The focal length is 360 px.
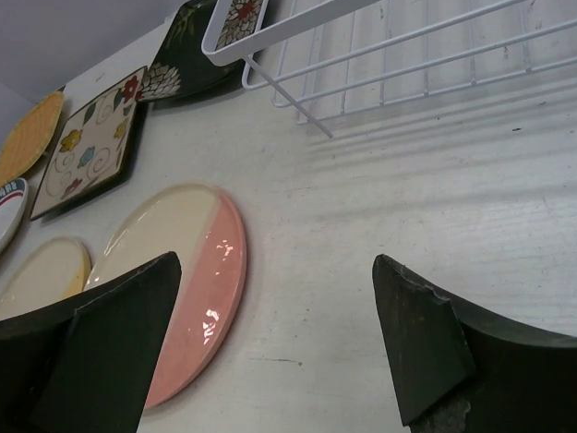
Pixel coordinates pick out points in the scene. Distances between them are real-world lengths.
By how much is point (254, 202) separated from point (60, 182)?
392 millimetres

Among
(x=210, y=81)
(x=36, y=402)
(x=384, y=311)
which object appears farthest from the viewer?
(x=210, y=81)

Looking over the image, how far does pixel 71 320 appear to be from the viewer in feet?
0.258

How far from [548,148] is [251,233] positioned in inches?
8.45

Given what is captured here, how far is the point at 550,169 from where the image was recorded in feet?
0.667

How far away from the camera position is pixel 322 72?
34.8 cm

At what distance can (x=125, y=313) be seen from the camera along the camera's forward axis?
10.1cm

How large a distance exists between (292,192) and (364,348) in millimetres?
138

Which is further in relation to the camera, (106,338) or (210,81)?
(210,81)

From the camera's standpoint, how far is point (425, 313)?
9.4 cm

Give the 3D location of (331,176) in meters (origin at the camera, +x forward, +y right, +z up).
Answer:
(0.286, 0.034, 0.031)

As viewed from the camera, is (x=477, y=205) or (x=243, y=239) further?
(x=243, y=239)

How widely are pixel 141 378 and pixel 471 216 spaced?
19.4cm

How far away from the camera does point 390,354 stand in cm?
12.5

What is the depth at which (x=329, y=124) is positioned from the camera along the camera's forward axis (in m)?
0.314

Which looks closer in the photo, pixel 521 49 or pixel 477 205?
pixel 477 205

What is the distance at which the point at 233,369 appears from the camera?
0.843ft

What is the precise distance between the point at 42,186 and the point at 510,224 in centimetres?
62.5

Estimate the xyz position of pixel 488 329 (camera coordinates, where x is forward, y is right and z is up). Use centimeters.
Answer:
(7.3, 4.1, -2.3)

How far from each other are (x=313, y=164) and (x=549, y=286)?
0.603ft

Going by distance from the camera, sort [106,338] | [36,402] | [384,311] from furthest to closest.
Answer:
[384,311]
[106,338]
[36,402]

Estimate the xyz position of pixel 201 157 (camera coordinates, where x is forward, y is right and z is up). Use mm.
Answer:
(394, -94, 64)

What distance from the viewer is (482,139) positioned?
23.3cm
